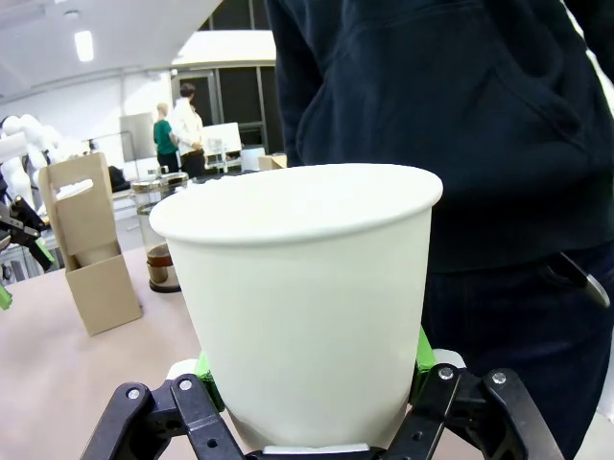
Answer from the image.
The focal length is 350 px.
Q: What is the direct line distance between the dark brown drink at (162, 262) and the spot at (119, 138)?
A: 5.85 m
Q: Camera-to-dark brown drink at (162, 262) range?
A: 0.49 m
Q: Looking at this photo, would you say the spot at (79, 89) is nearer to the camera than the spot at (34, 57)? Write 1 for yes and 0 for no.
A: 0
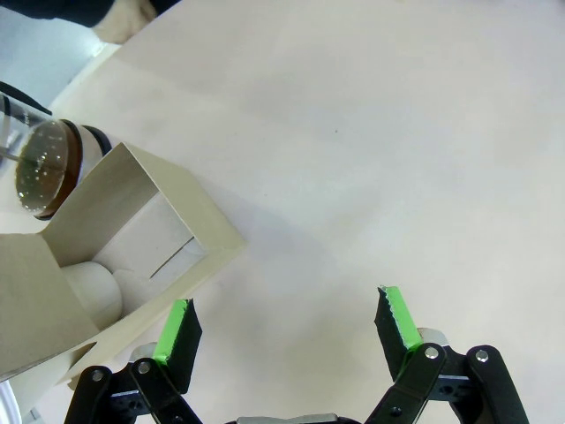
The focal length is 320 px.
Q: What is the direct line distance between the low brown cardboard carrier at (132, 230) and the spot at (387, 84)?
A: 0.25 m
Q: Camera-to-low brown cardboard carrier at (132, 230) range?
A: 0.26 m
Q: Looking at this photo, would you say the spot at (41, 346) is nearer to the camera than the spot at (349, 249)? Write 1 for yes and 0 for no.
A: 1
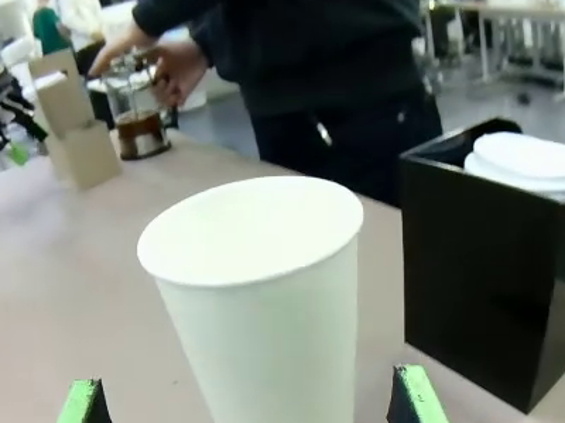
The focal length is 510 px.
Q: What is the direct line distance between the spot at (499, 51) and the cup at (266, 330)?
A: 6.00 m
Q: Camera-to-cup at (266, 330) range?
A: 0.18 m
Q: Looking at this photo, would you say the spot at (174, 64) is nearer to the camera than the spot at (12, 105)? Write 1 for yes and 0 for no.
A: 0
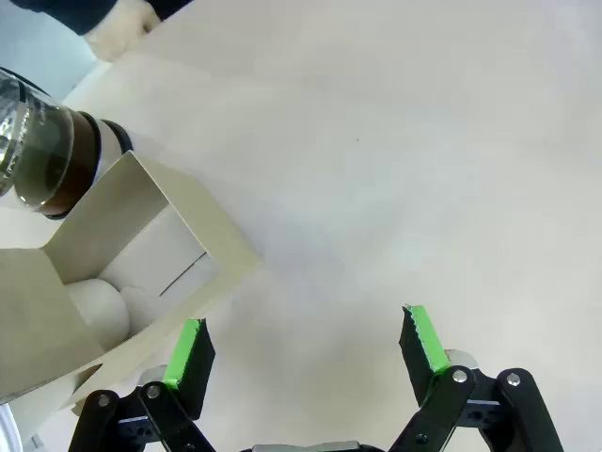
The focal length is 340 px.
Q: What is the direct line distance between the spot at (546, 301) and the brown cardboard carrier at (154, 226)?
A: 0.32 m
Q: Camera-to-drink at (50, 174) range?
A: 0.19 m
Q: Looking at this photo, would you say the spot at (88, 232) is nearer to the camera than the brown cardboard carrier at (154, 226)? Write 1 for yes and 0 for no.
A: 1
